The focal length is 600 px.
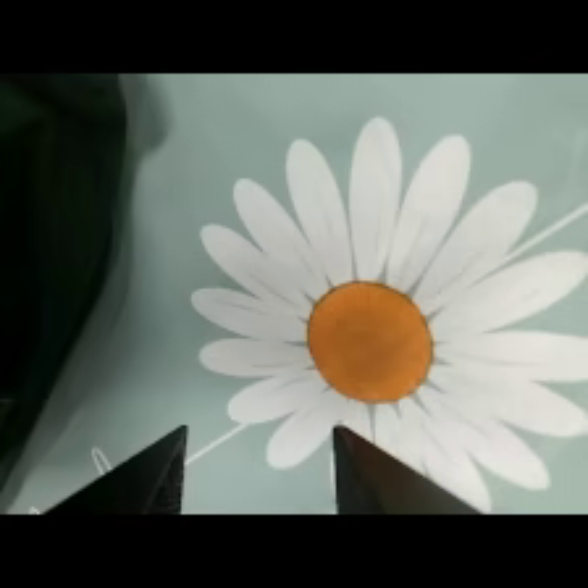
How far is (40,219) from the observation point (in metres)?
0.234

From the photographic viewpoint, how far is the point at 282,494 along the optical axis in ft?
0.756

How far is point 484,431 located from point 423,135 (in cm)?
9.1

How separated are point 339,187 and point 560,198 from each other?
58 mm

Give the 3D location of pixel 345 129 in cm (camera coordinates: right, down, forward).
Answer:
(2.6, -5.6, 17.1)

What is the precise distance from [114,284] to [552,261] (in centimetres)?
15.0

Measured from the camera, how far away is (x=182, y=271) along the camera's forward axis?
0.702ft

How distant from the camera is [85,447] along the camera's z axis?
0.274 metres

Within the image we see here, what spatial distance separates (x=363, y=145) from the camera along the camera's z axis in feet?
0.560

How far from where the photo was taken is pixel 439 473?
0.198 metres

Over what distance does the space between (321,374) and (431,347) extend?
39 millimetres

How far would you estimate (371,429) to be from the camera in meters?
0.203

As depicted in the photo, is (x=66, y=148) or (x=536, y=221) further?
(x=66, y=148)

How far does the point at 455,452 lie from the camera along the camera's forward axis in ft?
0.632

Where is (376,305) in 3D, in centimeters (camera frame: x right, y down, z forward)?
(3.8, -0.6, 18.6)

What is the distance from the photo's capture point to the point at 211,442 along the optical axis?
23.7 centimetres

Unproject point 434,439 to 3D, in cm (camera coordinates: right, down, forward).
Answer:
(5.8, 3.6, 19.4)

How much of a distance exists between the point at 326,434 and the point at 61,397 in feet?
0.410

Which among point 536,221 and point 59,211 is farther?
point 59,211

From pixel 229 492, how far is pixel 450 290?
123mm
